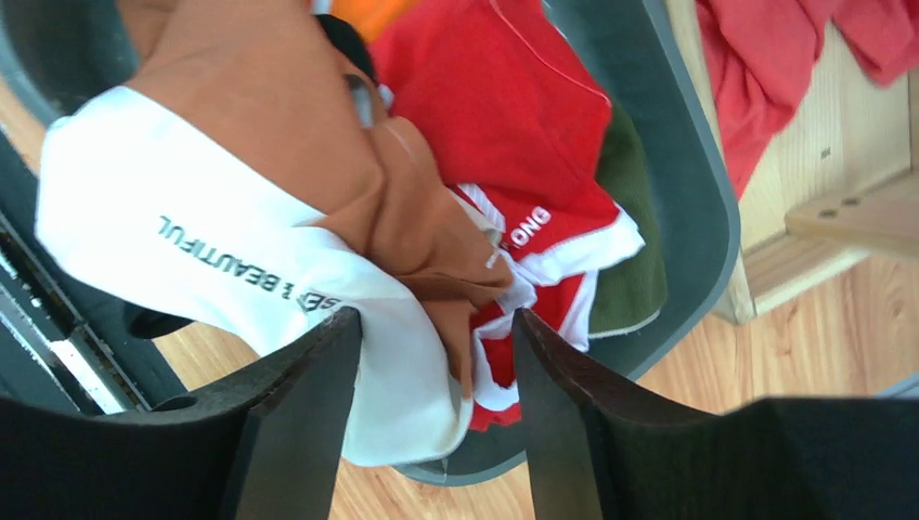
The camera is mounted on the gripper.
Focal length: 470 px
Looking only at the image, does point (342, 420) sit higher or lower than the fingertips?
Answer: In the image, point (342, 420) appears lower than the fingertips.
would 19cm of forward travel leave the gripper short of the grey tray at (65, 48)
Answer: no
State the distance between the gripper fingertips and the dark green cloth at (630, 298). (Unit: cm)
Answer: roughly 15.9cm
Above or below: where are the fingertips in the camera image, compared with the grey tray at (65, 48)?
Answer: In the camera image, the fingertips are below the grey tray at (65, 48).
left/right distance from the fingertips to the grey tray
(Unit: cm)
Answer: It's 15.7cm to the left.
